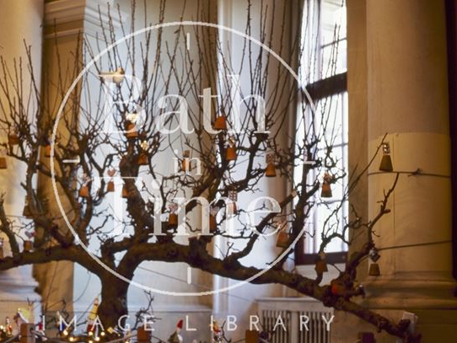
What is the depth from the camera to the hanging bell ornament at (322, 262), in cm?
827.3
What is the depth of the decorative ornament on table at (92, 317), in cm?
997.7
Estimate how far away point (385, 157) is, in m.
7.947
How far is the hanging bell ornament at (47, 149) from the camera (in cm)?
1054.7
